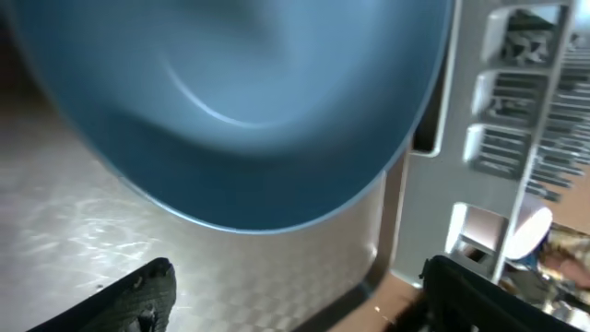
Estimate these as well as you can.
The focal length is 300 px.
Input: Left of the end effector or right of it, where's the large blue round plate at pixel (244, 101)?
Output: left
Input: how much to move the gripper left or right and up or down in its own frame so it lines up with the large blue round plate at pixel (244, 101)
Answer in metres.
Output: left 0.028, then up 0.032
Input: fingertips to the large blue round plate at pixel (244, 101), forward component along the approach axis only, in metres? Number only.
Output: 0.092
